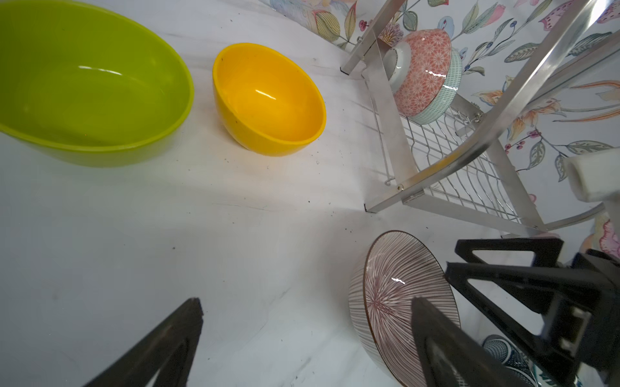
Splitting the photo down the middle, which half would be wrong to throw away if the pale mint bowl seen at <439, 103> is needed, left or right?
right
Which side of the image, right or left, is farther from the coral-patterned bowl seen at <422, 73>?
left
Does the pale mint bowl seen at <439, 103> come after or before the image centre in a right-to-left scan?
before
